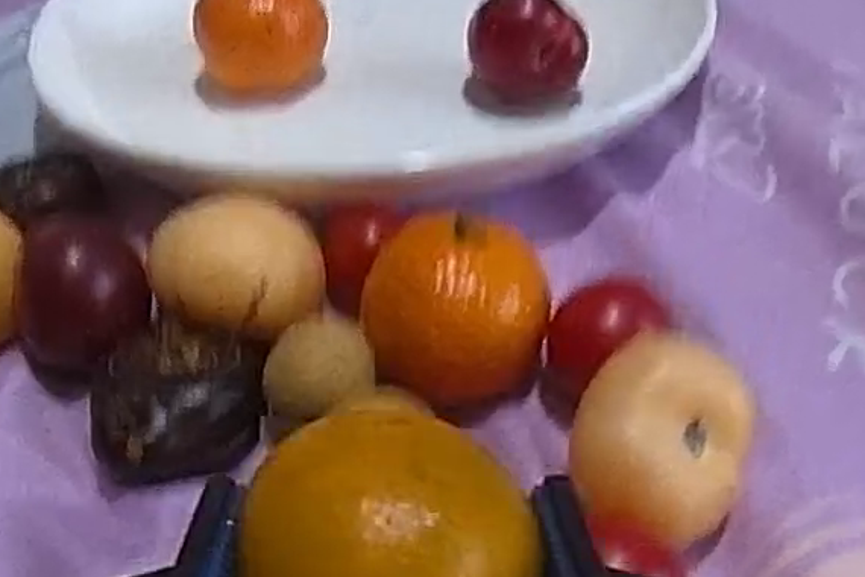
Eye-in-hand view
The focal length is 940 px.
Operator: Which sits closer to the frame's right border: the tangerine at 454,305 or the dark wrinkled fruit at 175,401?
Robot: the tangerine
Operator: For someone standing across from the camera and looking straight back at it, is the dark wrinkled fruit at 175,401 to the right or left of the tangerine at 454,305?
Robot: right
